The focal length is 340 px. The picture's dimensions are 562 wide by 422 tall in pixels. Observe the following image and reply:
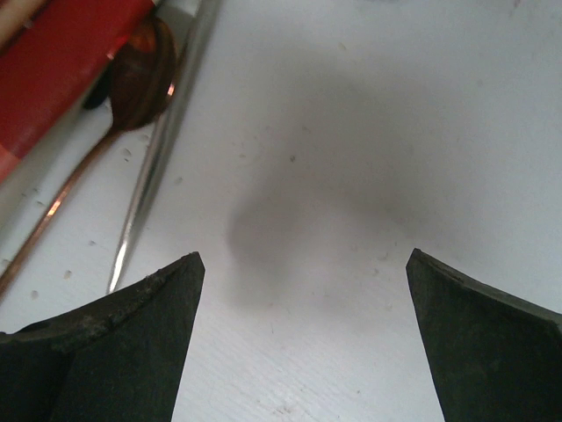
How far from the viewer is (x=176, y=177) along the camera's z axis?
0.18 m

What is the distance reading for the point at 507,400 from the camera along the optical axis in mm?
76

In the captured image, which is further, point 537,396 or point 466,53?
point 466,53

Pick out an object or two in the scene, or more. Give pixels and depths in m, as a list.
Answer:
- spoon [132, 97]: 0.166 m

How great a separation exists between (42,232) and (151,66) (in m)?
0.10

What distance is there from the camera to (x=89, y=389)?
0.217 feet

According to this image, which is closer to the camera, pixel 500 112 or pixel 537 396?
pixel 537 396

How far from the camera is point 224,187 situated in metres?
0.18

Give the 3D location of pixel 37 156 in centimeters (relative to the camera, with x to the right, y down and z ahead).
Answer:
(-11.8, -2.7, 16.5)

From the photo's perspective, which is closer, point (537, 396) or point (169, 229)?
point (537, 396)

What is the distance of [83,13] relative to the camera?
0.15 m

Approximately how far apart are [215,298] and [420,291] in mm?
102

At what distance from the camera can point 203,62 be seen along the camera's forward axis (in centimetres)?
17.3

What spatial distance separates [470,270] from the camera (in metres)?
0.17

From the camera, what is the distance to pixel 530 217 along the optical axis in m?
0.17

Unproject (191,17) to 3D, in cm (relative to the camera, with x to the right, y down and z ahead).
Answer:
(-4.5, -9.7, 16.9)

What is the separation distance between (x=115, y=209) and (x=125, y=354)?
0.12 metres

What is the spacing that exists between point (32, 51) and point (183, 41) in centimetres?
6.6
